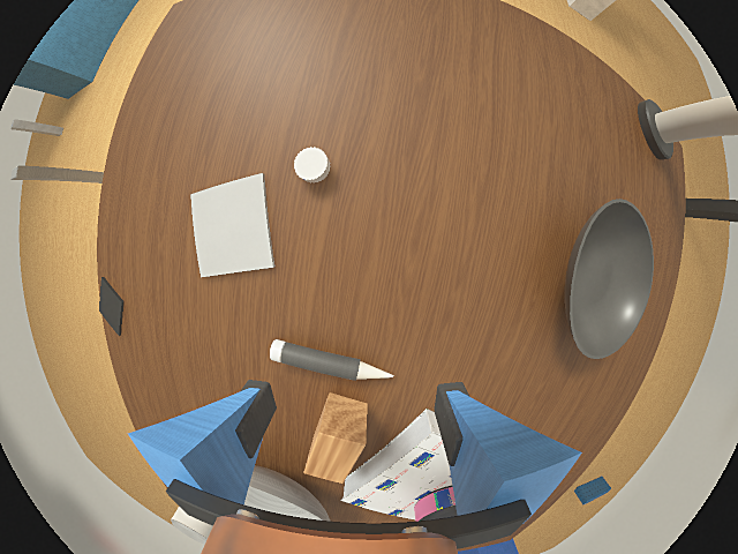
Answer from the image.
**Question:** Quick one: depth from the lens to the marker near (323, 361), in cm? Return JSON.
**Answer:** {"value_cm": 19.0}

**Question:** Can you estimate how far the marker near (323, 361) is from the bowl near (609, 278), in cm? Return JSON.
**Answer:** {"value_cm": 30.5}

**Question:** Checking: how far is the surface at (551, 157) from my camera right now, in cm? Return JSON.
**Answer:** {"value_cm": 17.0}

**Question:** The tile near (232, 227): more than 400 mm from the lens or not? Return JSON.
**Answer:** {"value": false}

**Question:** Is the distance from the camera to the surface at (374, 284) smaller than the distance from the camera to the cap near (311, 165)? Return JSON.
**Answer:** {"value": false}

